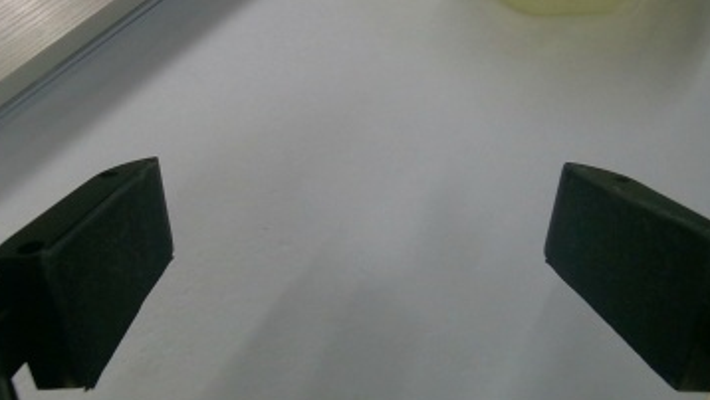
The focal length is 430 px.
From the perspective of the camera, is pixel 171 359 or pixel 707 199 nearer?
pixel 171 359

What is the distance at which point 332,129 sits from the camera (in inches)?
6.81

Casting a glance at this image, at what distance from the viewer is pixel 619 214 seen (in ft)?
0.26

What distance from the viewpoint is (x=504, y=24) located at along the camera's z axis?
0.20 metres

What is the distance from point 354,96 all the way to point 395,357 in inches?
4.12

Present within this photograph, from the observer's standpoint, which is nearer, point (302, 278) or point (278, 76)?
point (302, 278)

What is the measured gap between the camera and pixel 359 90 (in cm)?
18.2

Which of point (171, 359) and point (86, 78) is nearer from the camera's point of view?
point (171, 359)

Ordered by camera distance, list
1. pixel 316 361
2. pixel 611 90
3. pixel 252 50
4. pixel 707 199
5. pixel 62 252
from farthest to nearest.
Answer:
1. pixel 252 50
2. pixel 611 90
3. pixel 707 199
4. pixel 316 361
5. pixel 62 252

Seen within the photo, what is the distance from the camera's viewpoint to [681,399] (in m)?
0.12

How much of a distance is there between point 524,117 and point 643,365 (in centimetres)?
9.2

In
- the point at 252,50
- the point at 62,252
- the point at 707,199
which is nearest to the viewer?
the point at 62,252

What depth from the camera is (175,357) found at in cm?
13.3

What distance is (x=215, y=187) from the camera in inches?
6.38

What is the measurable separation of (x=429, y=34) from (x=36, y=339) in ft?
0.60

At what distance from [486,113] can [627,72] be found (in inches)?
2.45

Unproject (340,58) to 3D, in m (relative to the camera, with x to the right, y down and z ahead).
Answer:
(-0.007, -0.064, 0.192)

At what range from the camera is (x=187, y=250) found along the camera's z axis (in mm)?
150

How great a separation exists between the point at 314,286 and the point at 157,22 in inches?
6.34

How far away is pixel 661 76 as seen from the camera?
7.05 inches

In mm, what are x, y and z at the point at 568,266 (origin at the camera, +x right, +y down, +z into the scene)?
(44, 14, 92)

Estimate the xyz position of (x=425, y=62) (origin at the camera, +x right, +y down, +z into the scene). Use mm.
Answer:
(30, -60, 188)

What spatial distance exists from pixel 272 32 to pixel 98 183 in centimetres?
14.3
